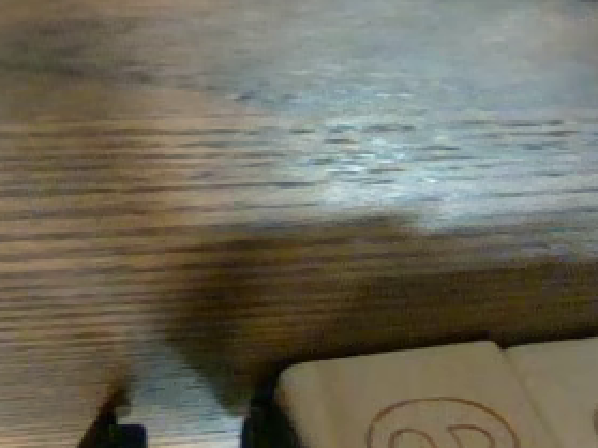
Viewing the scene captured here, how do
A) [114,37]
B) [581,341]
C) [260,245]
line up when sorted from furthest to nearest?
[581,341] → [260,245] → [114,37]

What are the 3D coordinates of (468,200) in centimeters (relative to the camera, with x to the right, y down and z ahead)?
(1.8, -0.3, 7.9)

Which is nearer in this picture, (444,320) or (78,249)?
(78,249)

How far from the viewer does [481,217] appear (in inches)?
3.23

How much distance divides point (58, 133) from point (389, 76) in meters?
0.030

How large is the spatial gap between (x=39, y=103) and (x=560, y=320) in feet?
0.247

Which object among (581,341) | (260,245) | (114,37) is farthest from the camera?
(581,341)

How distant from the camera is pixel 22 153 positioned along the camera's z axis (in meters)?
0.059

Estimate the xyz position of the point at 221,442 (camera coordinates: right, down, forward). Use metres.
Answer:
(-0.012, 0.032, 0.103)

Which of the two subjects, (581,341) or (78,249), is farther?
(581,341)

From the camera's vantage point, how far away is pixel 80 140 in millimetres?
60

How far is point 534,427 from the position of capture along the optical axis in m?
0.091

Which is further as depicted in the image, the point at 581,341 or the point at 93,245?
the point at 581,341

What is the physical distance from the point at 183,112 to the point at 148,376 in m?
0.040

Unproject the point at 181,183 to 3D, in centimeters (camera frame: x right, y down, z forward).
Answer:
(-1.2, -0.4, 6.7)

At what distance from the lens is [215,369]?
90mm

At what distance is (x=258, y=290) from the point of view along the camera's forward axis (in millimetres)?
81

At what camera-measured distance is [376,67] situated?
64mm

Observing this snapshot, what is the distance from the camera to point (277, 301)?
0.273 ft

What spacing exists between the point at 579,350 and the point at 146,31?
7.5cm

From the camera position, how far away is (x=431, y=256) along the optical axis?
0.278 feet
